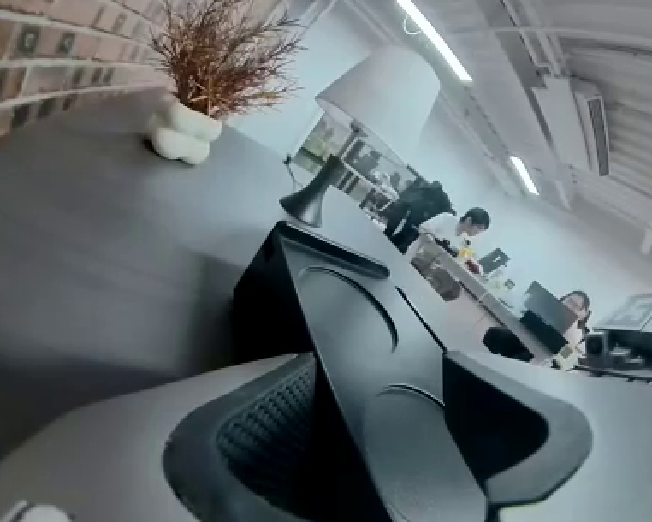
the spot at pixel x=491, y=149 camera depth: 343 cm
measured depth of the spot at pixel x=360, y=194: 357 cm
distance camera to the spot at pixel x=534, y=269: 326 cm
depth reading for the spot at pixel x=230, y=94: 32 cm
the spot at pixel x=491, y=149 to the spot at pixel x=360, y=194 straight line: 239 cm
the spot at pixel x=377, y=279 camera distance: 25 cm
